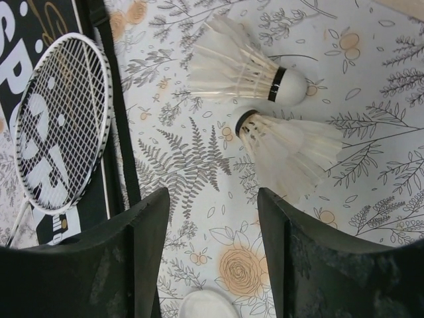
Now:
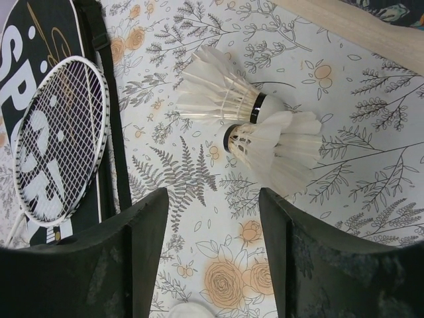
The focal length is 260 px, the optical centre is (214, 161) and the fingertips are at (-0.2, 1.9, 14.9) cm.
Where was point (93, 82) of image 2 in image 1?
[93, 61]
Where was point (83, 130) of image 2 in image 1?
[84, 113]
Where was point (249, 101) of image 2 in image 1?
[267, 76]
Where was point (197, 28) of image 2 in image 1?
out of view
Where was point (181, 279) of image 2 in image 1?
[195, 266]
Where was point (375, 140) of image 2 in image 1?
[409, 117]
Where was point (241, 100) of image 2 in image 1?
[259, 75]
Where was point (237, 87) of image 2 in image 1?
[254, 61]
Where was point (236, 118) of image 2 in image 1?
[253, 95]
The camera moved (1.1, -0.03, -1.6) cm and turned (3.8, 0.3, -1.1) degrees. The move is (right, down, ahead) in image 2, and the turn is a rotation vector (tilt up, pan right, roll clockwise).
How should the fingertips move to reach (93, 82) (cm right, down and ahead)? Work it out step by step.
In image 1: (93, 61)
Lens distortion: small
Corrected for the turn = (93, 61) rotated by (-3.8, -0.3, 1.1) degrees = (96, 78)
Parallax in y = 78 − 82 = -4 px, too small to triangulate
Depth ≈ 32.9 cm
Right of the camera = (x − centre x) × depth / focal length = (93 − 214) × 32.9 / 260 = -15.3 cm
Down from the camera = (y − centre y) × depth / focal length = (82 − 161) × 32.9 / 260 = -10.0 cm
From the fingertips = (right, down, depth) − fingertips = (-15.3, -10.0, 32.9) − (-0.2, 1.9, 14.9) = (-15.1, -11.9, 18.0) cm
Between the fingers? no
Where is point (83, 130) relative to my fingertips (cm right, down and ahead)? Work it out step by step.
In image 1: (84, 113)
Lens distortion: small
Corrected for the turn = (84, 113) rotated by (-3.8, -0.3, 1.1) degrees = (84, 128)
Parallax in y = 128 − 130 = -2 px, too small to triangulate
Depth ≈ 33.4 cm
Right of the camera ≈ -17.0 cm
Down from the camera ≈ -4.1 cm
From the fingertips = (right, down, depth) − fingertips = (-17.0, -4.1, 33.4) − (-0.2, 1.9, 14.9) = (-16.8, -6.0, 18.5) cm
Between the fingers? no
